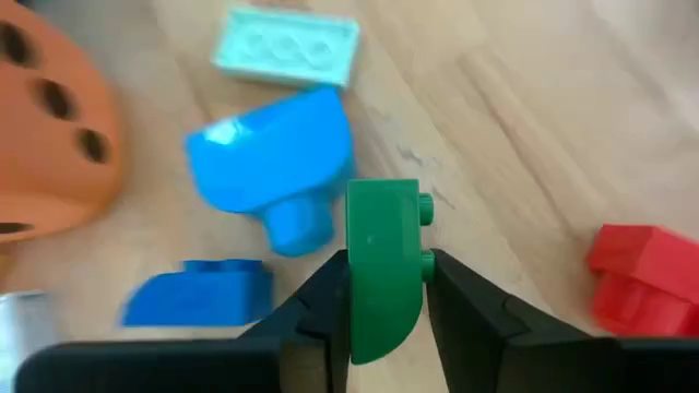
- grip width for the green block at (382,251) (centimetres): 2.2
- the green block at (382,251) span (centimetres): 4.4
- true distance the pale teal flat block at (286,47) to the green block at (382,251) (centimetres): 11.8
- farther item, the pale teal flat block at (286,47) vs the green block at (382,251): pale teal flat block
